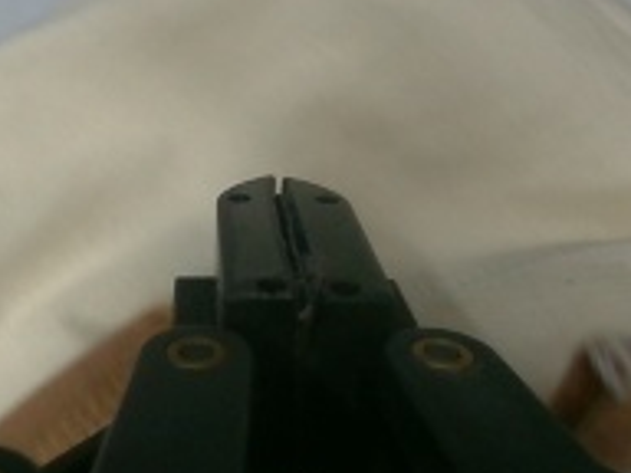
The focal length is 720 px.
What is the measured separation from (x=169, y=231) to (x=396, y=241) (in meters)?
0.031

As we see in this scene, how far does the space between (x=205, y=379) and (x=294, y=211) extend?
29mm

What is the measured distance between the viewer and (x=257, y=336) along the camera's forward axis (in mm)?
76

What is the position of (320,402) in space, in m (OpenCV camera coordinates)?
(0.000, 0.018, 0.078)

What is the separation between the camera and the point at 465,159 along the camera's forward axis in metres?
0.101

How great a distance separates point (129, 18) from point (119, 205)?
31mm

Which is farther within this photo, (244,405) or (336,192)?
(336,192)

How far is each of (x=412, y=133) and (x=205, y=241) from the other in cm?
3.2

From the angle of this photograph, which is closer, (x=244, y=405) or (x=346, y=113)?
(x=244, y=405)

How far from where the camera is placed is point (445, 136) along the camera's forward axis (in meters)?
0.101

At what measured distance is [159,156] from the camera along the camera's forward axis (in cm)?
9.7

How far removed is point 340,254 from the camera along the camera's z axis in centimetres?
8.2

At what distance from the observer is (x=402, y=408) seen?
70 mm

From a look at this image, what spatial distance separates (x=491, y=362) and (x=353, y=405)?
0.015 meters

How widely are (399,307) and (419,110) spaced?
0.110 feet

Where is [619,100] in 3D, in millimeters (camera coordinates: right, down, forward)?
(41, -19, 103)

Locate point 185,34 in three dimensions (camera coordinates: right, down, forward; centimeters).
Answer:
(-1.9, -3.0, 10.3)

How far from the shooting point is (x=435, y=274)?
0.331 ft

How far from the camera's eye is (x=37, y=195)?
94 mm

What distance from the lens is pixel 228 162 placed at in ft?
0.322
